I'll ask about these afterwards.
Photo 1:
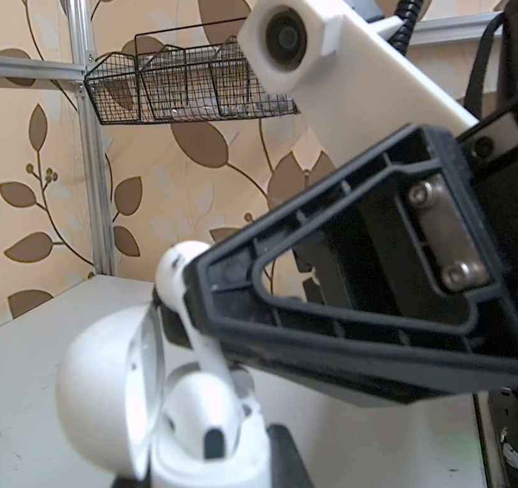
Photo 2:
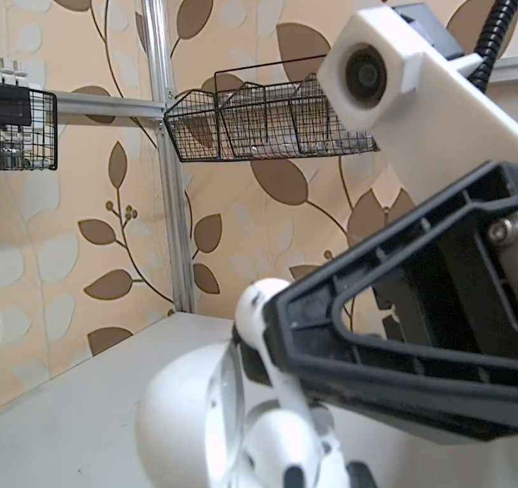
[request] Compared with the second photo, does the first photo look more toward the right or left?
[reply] Right.
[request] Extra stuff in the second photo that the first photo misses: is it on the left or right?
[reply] Left.
